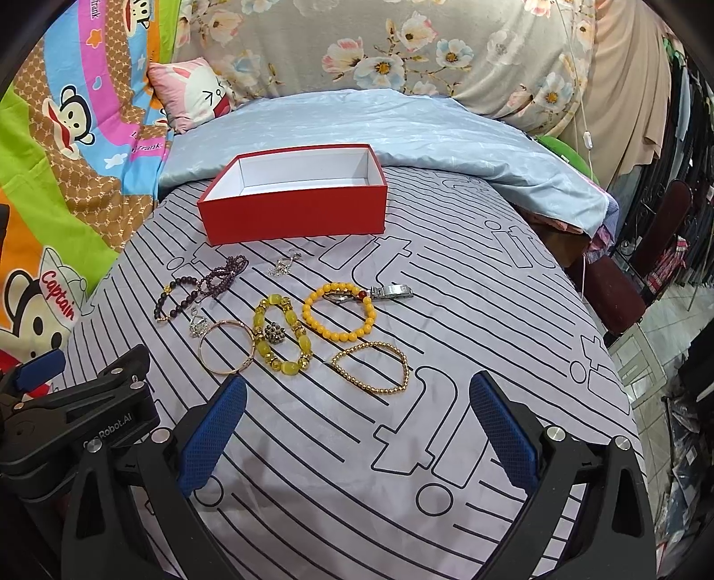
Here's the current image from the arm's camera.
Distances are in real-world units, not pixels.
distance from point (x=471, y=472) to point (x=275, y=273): 26.4 cm.
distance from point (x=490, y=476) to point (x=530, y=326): 15.9 cm.
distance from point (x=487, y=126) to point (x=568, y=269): 63.6 cm.
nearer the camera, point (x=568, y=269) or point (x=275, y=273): Point (x=275, y=273).
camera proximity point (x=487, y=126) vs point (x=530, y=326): Point (x=530, y=326).
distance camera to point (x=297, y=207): 30.0 cm.
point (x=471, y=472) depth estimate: 15.8 cm.
